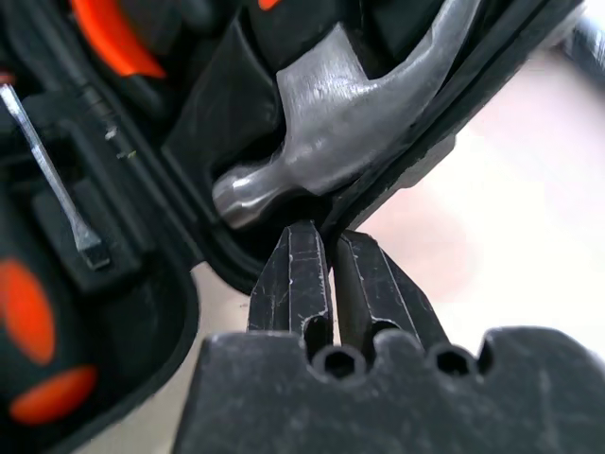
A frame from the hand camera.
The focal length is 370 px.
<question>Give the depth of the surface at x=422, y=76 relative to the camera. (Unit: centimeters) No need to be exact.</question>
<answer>It's roughly 8 cm from the lens.</answer>
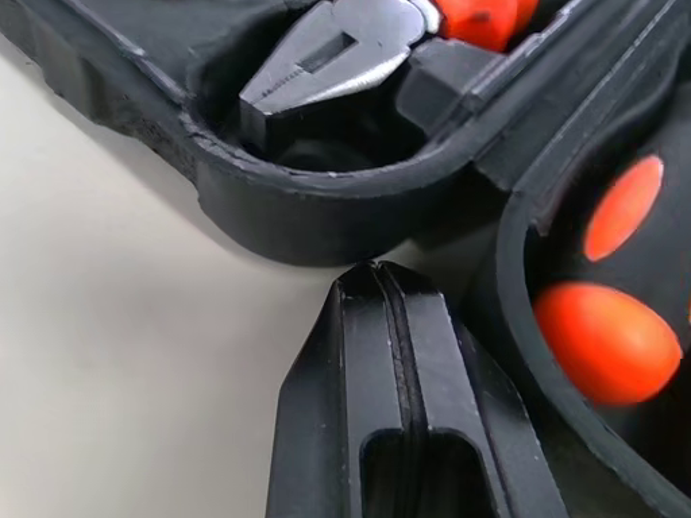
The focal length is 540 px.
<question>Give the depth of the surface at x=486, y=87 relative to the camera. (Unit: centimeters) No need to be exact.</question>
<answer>It's roughly 8 cm from the lens.</answer>
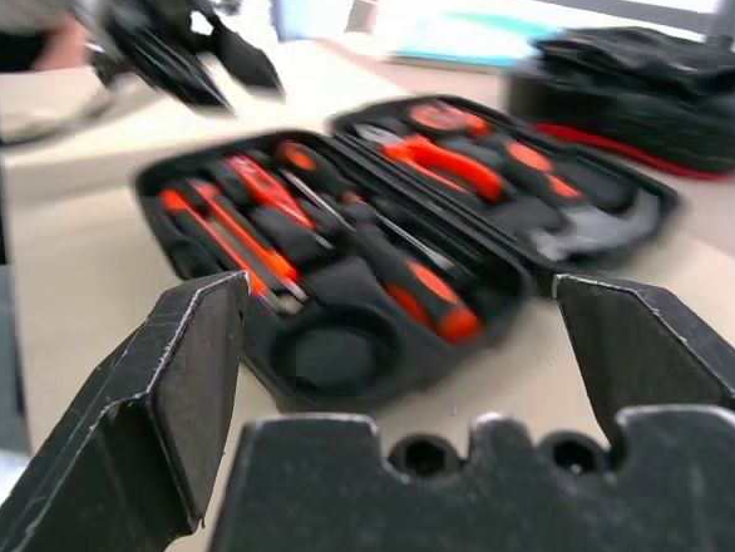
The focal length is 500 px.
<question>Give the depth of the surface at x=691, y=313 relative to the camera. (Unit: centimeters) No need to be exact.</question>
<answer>It's roughly 7 cm from the lens.</answer>
